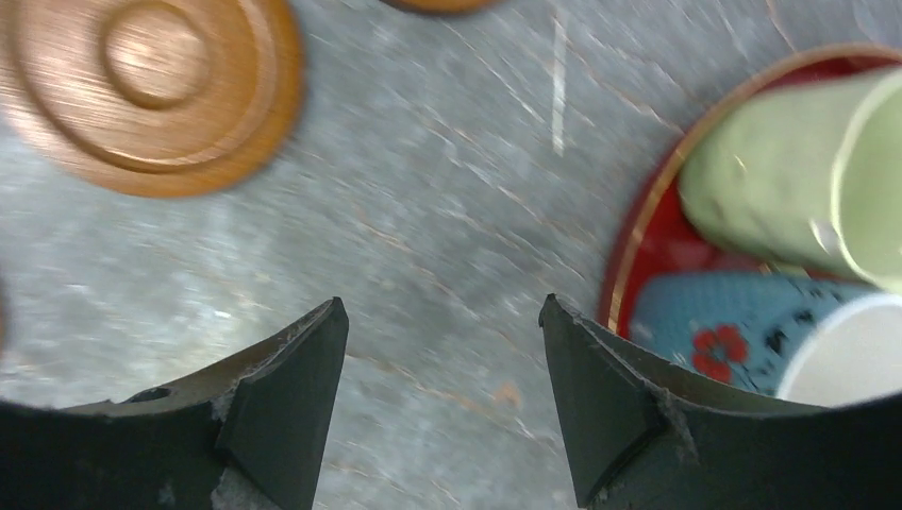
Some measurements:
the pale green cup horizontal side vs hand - right
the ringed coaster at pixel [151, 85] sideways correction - 11.5 cm to the left
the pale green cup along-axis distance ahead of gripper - 6.3 cm
